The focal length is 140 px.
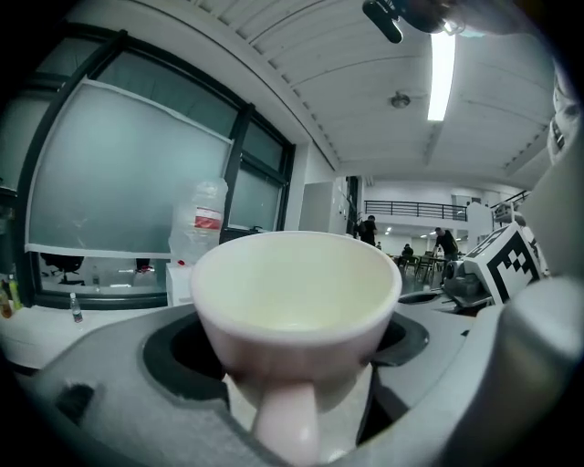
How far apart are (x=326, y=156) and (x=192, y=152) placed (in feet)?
7.07

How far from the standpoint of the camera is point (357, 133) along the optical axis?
72.12 inches

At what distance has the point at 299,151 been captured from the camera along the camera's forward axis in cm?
194.6

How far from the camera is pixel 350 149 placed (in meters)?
2.26

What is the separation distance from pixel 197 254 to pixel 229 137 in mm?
1376

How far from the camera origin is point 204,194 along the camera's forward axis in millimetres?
587

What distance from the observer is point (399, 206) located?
5.89 metres

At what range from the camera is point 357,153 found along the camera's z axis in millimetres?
2347

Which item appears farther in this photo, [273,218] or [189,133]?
[273,218]

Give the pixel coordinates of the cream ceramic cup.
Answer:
[297, 284]

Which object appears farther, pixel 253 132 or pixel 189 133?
pixel 253 132

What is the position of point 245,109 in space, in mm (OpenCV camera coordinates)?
(-552, -1444, 1247)

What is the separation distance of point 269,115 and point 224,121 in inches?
22.86

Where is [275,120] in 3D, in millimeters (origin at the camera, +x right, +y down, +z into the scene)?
(-226, -1489, 1522)

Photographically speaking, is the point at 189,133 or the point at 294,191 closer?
the point at 189,133

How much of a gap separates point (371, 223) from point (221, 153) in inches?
119.77

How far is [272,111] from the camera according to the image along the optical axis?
4.480ft

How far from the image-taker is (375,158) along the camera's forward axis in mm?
2334
